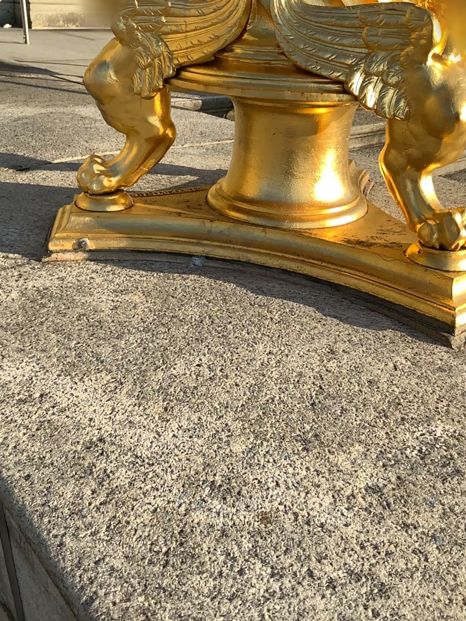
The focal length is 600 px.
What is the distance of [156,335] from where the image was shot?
0.87m

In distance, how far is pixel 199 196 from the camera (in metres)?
1.19

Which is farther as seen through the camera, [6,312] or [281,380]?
[6,312]

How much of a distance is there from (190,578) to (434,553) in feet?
0.74

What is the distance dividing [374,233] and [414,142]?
198 millimetres

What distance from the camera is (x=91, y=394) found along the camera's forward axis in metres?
0.74

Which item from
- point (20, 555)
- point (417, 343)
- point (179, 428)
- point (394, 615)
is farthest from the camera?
point (20, 555)

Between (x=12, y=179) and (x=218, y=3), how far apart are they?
0.80 meters

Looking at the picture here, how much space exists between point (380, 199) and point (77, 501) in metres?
1.06

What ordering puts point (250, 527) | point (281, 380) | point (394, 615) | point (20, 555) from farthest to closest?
point (20, 555)
point (281, 380)
point (250, 527)
point (394, 615)

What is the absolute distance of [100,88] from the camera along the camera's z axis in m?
1.04

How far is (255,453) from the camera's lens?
660mm

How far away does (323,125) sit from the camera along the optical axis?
1.05 meters

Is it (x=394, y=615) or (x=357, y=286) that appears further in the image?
(x=357, y=286)

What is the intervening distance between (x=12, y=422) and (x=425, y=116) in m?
0.69

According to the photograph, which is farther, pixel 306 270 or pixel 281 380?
pixel 306 270

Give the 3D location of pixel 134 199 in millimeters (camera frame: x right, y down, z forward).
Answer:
(-191, -215, 1161)

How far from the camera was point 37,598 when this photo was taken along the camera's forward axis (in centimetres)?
121

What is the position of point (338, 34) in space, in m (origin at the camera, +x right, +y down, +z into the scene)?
(0.15, -0.39, 0.86)

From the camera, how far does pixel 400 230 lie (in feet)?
3.46

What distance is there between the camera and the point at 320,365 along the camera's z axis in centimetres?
82

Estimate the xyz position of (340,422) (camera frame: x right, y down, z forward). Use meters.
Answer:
(0.13, 0.13, 0.71)

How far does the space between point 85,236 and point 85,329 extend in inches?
11.2
